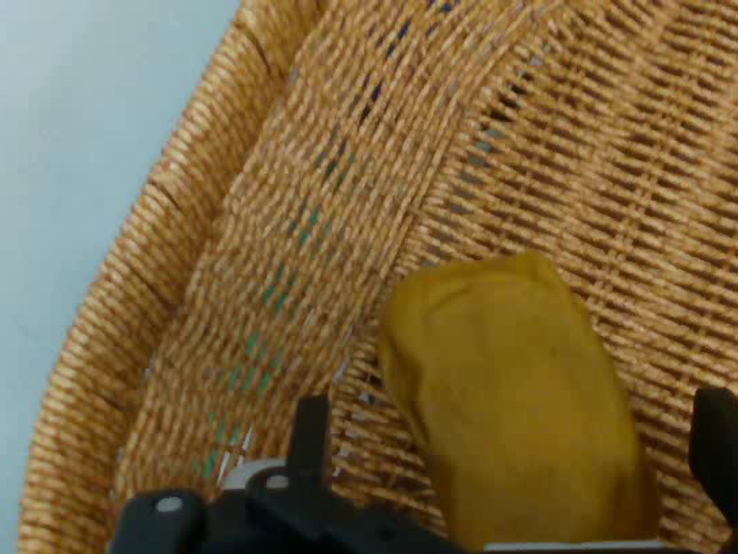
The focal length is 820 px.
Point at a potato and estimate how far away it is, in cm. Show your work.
Pixel: (517, 394)
Edge pixels: (424, 454), (615, 369)
Size in pixels = √((615 - 424)² + (454 - 369)²) = 209 px
Actual size ≈ 4.9 cm
Depth = focal length · actual size / size in pixels = 820 · 4.9 / 209 = 19.2 cm
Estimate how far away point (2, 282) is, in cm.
28.2
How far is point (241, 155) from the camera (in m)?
0.255
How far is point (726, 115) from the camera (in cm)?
25.1
